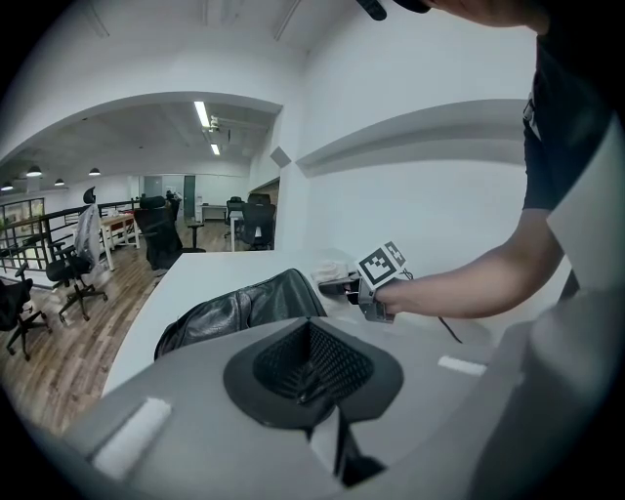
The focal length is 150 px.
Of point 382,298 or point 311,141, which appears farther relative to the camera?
point 311,141

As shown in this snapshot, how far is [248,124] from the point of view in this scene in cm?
256.6

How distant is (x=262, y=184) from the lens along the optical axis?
3176mm

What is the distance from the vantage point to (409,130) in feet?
1.70

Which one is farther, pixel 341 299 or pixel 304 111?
pixel 304 111

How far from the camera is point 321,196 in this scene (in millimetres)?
1279

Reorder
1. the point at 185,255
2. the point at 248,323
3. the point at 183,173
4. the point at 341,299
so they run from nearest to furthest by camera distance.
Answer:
1. the point at 248,323
2. the point at 341,299
3. the point at 185,255
4. the point at 183,173

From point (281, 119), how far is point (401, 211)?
152.1 cm

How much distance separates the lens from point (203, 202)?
15.908 ft

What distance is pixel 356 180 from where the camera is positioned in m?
0.90

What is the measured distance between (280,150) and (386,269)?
157.3cm

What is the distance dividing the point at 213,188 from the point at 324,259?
5.95 meters

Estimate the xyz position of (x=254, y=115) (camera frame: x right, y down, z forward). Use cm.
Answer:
(-125.5, -304.4, 259.9)

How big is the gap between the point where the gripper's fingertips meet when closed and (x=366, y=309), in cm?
22.3

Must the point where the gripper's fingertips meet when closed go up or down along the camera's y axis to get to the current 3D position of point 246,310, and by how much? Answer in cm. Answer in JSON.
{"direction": "down", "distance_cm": 7.7}

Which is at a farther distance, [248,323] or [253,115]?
[253,115]

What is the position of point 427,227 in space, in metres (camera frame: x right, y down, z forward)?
(0.522, -0.093, 0.550)

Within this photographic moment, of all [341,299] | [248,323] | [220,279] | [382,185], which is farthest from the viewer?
[382,185]

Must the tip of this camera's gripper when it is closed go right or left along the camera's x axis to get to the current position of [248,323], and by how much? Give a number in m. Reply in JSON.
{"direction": "left", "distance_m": 0.120}

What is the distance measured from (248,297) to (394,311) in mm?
311

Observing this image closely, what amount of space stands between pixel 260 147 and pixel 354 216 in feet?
13.86

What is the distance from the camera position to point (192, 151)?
413.6 centimetres

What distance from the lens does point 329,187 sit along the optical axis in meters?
1.17

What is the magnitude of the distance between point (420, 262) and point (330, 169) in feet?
3.19

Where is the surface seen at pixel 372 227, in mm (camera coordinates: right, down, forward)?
(372, -124, 824)

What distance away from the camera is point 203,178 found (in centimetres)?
460.7

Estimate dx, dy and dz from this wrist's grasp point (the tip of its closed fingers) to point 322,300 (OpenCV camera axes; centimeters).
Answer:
(2.6, 7.6, 24.3)
